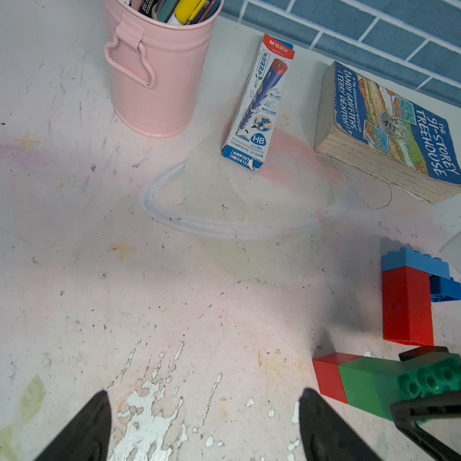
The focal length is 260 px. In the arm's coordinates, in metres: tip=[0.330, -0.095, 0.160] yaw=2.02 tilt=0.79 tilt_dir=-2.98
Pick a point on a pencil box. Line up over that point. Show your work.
Pencil box: at (259, 103)
Spot straight below the gripper: (159, 354)
Error right in the picture ≈ 0.110 m
Error up in the picture ≈ 0.274 m
Picture right, in the arm's axes = (cos(yaw), sin(yaw)) = (cos(2.02), sin(2.02)) = (-0.434, 0.901)
Picture up, in the arm's axes = (-sin(yaw), cos(yaw)) = (-0.901, -0.434)
Move = error right × picture right + error up × picture up = 0.110 × (-0.434, 0.901) + 0.274 × (-0.901, -0.434) = (-0.295, -0.020) m
Target = tip + move = (0.330, -0.095) + (-0.295, -0.020) = (0.035, -0.115) m
Length of the move = √((-0.295)² + (-0.020)²) = 0.296 m
Lined up before the move (within 0.02 m)? 0.296 ≥ 0.02, so no
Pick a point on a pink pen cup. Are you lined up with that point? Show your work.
Pink pen cup: at (160, 80)
Spot straight below the gripper: (159, 354)
Error right in the picture ≈ -0.017 m
Error up in the picture ≈ 0.217 m
Picture right, in the arm's axes = (cos(yaw), sin(yaw)) = (cos(2.02), sin(2.02)) = (-0.434, 0.901)
Picture up, in the arm's axes = (-sin(yaw), cos(yaw)) = (-0.901, -0.434)
Move = error right × picture right + error up × picture up = -0.017 × (-0.434, 0.901) + 0.217 × (-0.901, -0.434) = (-0.188, -0.109) m
Target = tip + move = (0.330, -0.095) + (-0.188, -0.109) = (0.142, -0.204) m
Length of the move = √((-0.188)² + (-0.109)²) = 0.217 m
Lined up (within 0.02 m)? 0.217 ≥ 0.02, so no
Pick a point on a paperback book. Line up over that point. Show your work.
Paperback book: at (391, 127)
Spot straight below the gripper: (159, 354)
Error right in the picture ≈ 0.295 m
Error up in the picture ≈ 0.265 m
Picture right, in the arm's axes = (cos(yaw), sin(yaw)) = (cos(2.02), sin(2.02)) = (-0.434, 0.901)
Picture up, in the arm's axes = (-sin(yaw), cos(yaw)) = (-0.901, -0.434)
Move = error right × picture right + error up × picture up = 0.295 × (-0.434, 0.901) + 0.265 × (-0.901, -0.434) = (-0.367, 0.151) m
Target = tip + move = (0.330, -0.095) + (-0.367, 0.151) = (-0.037, 0.056) m
Length of the move = √((-0.367)² + 0.151²) = 0.397 m
Lined up before the move (within 0.02 m)? 0.397 ≥ 0.02, so no
